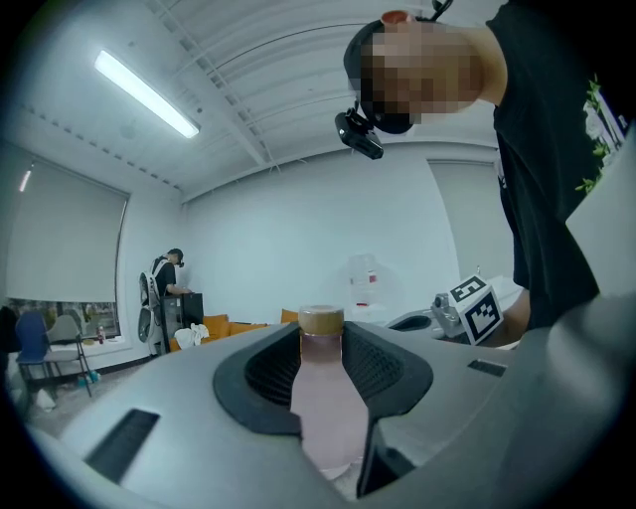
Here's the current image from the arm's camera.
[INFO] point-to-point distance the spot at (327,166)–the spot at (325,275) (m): 1.5
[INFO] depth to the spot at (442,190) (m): 1.7
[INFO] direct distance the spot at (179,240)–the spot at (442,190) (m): 4.7
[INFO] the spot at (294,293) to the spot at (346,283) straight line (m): 0.6
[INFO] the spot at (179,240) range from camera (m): 2.4
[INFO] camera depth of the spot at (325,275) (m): 1.7
